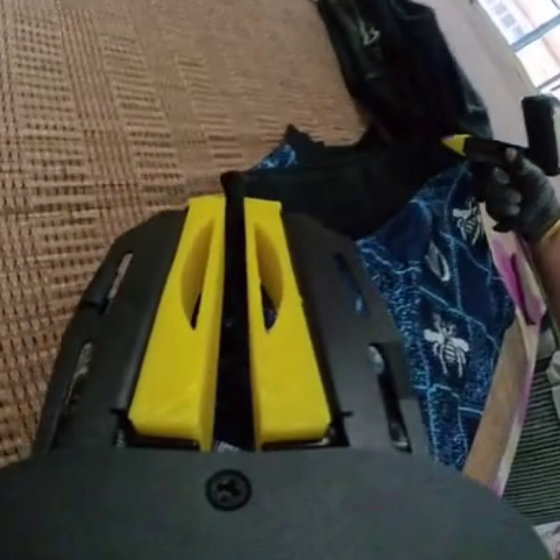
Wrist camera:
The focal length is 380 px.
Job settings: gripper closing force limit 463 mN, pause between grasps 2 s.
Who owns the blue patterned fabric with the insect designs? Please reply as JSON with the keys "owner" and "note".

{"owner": null, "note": "The photo can't show who owns the fabric."}

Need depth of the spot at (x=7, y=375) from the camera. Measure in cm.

Approximately 13.8cm.

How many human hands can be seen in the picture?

There is one hand visible, at the right side.

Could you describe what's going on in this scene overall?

A gripper with yellow fingers points toward some dark and blue patterned fabric lying beside a brown woven surface. On the right, a gloved hand holds a black device with a yellow tip near the fabric. A bright window shows in the upper right corner.

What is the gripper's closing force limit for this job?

463 mN

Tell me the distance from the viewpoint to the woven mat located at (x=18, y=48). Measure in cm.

I'd estimate 16.4cm.

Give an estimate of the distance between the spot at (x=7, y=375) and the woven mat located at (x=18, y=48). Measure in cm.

The distance is about 18.5cm.

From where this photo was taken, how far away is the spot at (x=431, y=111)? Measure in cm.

Looks like 49.6cm.

